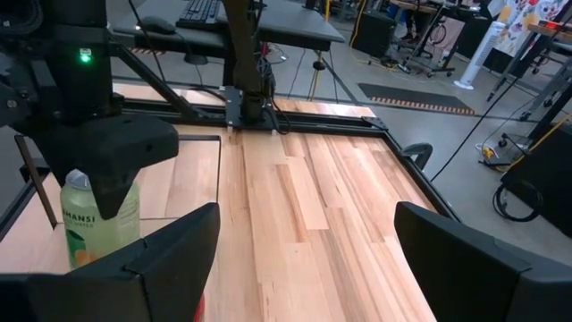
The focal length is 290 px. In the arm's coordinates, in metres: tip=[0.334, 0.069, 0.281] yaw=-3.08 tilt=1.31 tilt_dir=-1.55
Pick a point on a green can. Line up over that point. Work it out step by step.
Green can: pixel (96, 236)
Spot straight below the gripper: below the picture
Error right in the picture ≈ -0.156 m
Error up in the picture ≈ 0.094 m
Picture right, in the arm's axes = (cos(yaw), sin(yaw)) = (cos(-3.08), sin(-3.08)) = (-0.998, -0.062)
Picture up, in the arm's axes = (-sin(yaw), cos(yaw)) = (0.062, -0.998)
Move = error right × picture right + error up × picture up = -0.156 × (-0.998, -0.062) + 0.094 × (0.062, -0.998) = (0.162, -0.084) m
Target = tip + move = (0.334, 0.069) + (0.162, -0.084) = (0.496, -0.015) m
Distance to move = √(0.162² + (-0.084)²) = 0.182 m
Lined up already (within 0.02 m)? 0.182 ≥ 0.02, so no
